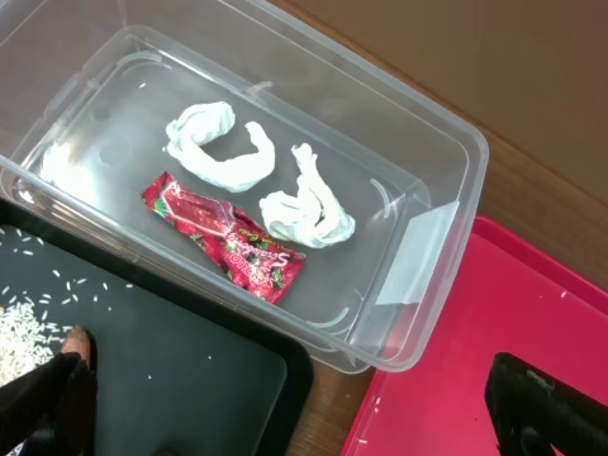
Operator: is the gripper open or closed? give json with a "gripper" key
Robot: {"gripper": "open"}
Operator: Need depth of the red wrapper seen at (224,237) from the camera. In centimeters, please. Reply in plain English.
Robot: Along the camera's viewing axis, the red wrapper seen at (224,237) is 32.0 centimeters out.
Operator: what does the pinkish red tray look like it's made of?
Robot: it looks like it's made of plastic.
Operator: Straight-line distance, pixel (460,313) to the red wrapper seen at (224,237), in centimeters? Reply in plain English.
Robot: The segment joining pixel (460,313) and the red wrapper seen at (224,237) has a length of 21.9 centimeters.
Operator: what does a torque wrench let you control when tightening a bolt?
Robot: how much torque is applied
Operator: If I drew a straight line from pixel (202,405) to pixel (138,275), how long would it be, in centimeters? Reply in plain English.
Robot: The direct distance between pixel (202,405) and pixel (138,275) works out to 10.6 centimeters.
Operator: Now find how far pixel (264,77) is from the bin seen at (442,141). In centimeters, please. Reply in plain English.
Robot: In the real scene, the bin seen at (442,141) and pixel (264,77) are separated by 15.8 centimeters, point to point.
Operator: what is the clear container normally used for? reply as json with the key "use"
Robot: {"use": "storing or holding things"}
